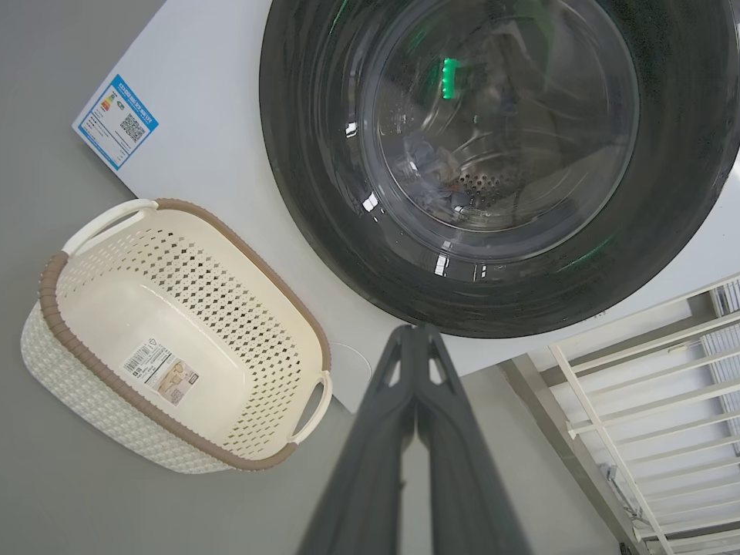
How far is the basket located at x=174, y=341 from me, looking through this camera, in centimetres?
Approx. 47.5 centimetres.
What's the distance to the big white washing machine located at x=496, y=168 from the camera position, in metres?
Approx. 0.438 metres.
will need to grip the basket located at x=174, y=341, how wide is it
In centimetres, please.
Approx. 28.3 centimetres.
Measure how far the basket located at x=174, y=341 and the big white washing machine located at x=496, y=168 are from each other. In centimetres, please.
Approx. 45.5 centimetres.
